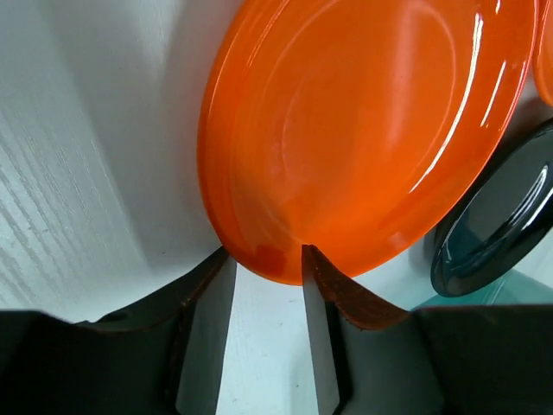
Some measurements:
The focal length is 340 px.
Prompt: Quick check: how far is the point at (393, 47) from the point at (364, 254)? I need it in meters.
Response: about 0.097 meters

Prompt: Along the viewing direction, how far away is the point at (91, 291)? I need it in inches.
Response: about 5.1 inches

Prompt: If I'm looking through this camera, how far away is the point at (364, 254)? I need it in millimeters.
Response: about 174 millimeters

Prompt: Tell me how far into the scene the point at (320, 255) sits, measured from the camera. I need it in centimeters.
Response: about 12.4 centimeters

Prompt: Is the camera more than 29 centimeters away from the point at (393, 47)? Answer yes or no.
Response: no

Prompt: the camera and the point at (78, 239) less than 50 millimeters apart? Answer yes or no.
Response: no

